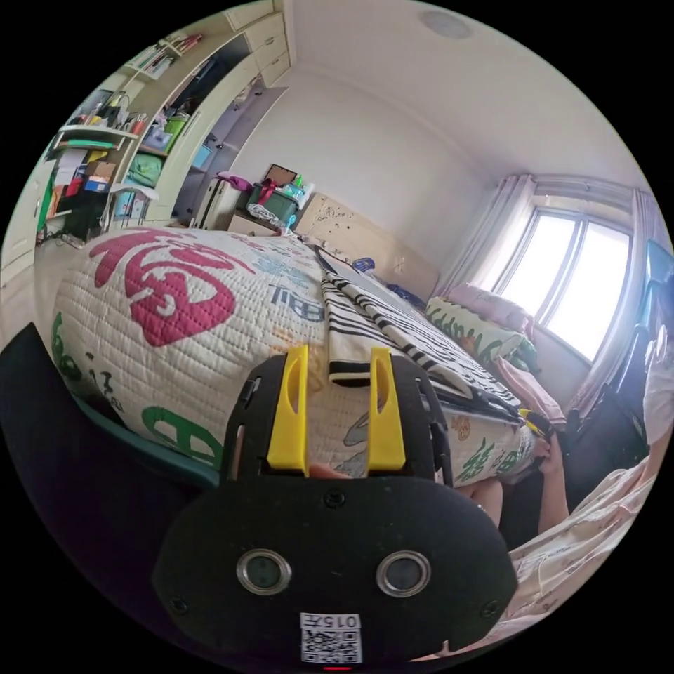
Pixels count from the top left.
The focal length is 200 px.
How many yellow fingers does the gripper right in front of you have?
Two fingers
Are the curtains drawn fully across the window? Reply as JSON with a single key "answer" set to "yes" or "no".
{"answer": "no"}
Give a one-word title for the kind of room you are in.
Bedroom
What's the range from the camera to the striped shirt @ (393, 326) (centimeters)? A rough figure will do.
approx. 32 cm
